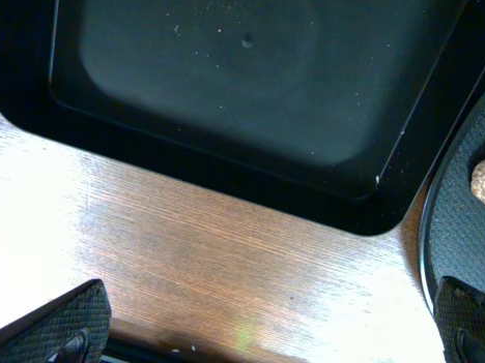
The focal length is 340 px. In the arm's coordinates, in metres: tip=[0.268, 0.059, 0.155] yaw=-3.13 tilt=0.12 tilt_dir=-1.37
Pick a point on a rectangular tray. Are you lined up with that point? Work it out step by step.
Rectangular tray: at (281, 95)
Where the gripper would land: (278, 151)
Error right in the image ≈ 0.001 m
Error up in the image ≈ 0.040 m
Image right, in the arm's axes = (cos(yaw), sin(yaw)) = (cos(-3.13), sin(-3.13)) = (-1.000, -0.012)
Image up, in the arm's axes = (-sin(yaw), cos(yaw)) = (0.012, -1.000)
Move = error right × image right + error up × image up = 0.001 × (-1.000, -0.012) + 0.040 × (0.012, -1.000) = (-0.001, -0.040) m
New position = tip + move = (0.268, 0.059) + (-0.001, -0.040) = (0.267, 0.019) m
Distance to move = √((-0.001)² + (-0.040)²) = 0.040 m
Lined up (within 0.02 m)? 0.040 ≥ 0.02, so no
